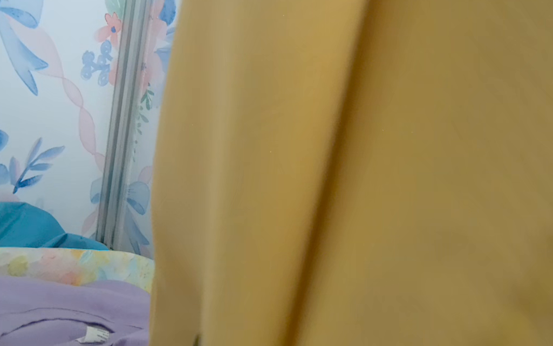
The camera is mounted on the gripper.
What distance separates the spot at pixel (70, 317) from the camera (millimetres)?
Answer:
about 330mm
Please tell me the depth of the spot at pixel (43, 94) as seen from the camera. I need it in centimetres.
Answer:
about 50.6cm
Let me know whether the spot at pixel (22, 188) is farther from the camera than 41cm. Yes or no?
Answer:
yes
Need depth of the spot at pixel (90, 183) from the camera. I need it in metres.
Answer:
about 0.649m
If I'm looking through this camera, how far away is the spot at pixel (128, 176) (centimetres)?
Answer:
about 69.2cm
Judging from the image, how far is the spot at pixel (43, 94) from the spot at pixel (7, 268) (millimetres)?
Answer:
about 264mm
